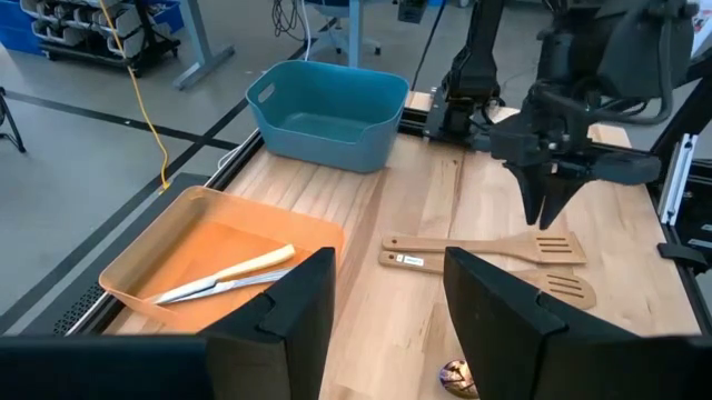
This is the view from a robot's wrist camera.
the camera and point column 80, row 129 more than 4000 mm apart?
no
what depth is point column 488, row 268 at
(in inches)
3.5
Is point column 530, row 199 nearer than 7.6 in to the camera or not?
no
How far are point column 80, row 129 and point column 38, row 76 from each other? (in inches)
37.1
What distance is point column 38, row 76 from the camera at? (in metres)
2.644
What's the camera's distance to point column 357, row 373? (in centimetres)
41.7
